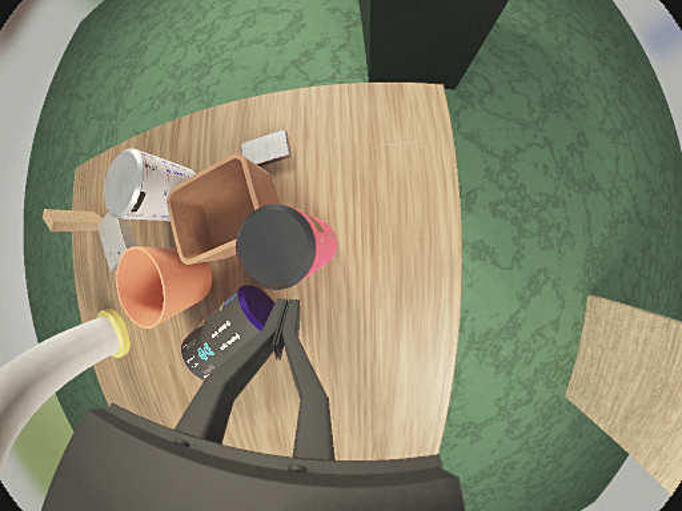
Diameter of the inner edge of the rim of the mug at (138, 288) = 8.1 centimeters
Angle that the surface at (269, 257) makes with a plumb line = 90°
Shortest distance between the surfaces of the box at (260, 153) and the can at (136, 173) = 7.0 centimeters
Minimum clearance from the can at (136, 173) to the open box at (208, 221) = 0.6 centimeters
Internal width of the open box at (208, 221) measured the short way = 7.4 centimeters
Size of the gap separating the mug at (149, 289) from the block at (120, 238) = 4.6 centimeters
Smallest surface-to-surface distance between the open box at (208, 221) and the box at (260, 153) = 0.6 centimeters
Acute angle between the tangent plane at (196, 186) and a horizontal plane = 89°
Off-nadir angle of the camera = 6°
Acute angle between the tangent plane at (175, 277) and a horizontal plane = 86°
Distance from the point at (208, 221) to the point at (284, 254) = 19.5 centimeters
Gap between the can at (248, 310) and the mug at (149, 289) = 2.4 centimeters
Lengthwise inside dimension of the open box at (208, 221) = 9.3 centimeters
